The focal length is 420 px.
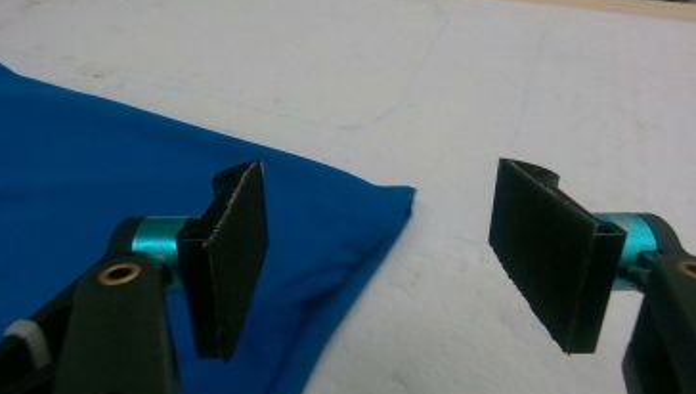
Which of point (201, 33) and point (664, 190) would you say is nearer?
point (664, 190)

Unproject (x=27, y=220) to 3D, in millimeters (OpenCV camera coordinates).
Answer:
(-166, 12, 210)

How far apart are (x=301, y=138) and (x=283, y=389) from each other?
141 millimetres

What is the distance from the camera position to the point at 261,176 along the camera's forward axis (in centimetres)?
11.2

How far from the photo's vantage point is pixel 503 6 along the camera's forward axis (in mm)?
337

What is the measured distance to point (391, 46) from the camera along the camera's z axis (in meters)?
0.307

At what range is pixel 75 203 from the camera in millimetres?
214

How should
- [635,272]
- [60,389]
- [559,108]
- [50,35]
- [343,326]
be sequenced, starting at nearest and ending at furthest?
1. [60,389]
2. [635,272]
3. [343,326]
4. [559,108]
5. [50,35]

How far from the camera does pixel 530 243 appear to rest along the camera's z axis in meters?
0.091

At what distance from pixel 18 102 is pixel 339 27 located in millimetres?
241

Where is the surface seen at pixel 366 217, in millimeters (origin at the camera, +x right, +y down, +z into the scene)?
(8, 9, 190)

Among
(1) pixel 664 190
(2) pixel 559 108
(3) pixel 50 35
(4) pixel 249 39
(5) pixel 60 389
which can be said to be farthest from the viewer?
(3) pixel 50 35

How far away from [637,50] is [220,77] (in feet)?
0.942

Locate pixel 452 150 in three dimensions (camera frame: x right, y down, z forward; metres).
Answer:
(0.057, -0.026, 0.228)

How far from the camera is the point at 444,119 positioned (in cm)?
24.6

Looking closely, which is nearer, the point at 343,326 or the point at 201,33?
the point at 343,326

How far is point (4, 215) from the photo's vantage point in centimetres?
21.5

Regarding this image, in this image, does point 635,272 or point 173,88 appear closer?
point 635,272

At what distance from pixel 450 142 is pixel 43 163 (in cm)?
23.7

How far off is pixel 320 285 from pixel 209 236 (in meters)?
0.101

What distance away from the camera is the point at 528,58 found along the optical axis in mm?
283

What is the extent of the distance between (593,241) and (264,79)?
256 millimetres

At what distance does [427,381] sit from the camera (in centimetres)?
14.9
